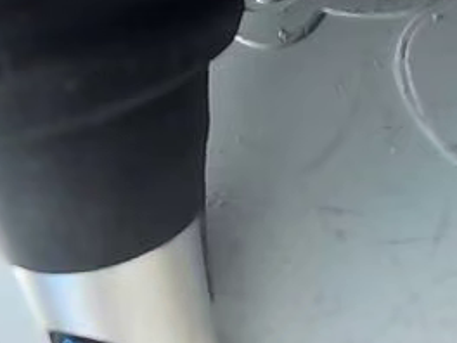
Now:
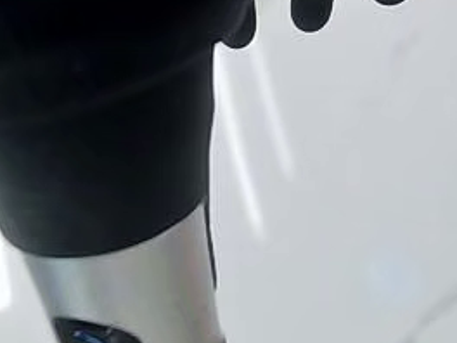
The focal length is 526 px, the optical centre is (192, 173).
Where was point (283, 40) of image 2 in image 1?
hidden
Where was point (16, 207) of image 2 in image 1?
on the gripper
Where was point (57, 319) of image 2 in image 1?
on the gripper
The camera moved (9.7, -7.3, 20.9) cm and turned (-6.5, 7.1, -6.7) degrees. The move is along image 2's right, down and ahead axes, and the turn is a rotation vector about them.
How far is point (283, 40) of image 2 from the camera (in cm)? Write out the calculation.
Match in image 1: hidden, so can't triangulate
Estimated depth ≈ 63.1 cm
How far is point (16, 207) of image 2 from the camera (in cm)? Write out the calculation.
Match in image 1: it moves with the camera, so can't triangulate
Estimated depth ≈ 6.1 cm
